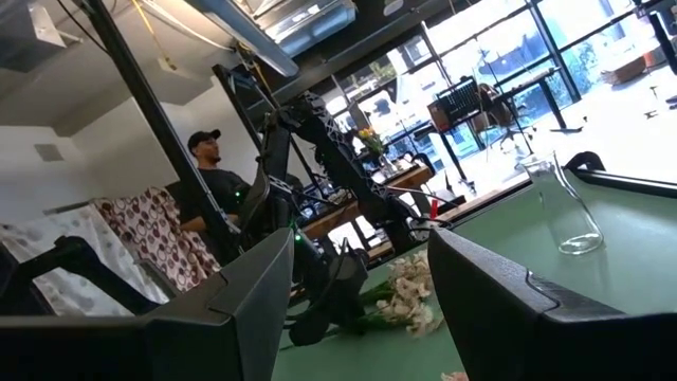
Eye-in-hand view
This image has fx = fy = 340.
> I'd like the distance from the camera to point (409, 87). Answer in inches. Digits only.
176.5
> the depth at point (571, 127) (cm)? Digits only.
421.9
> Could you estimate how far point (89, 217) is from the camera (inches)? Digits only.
125.4
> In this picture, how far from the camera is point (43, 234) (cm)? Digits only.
281.8
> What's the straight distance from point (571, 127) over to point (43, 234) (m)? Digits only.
5.619
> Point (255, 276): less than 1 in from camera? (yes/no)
no
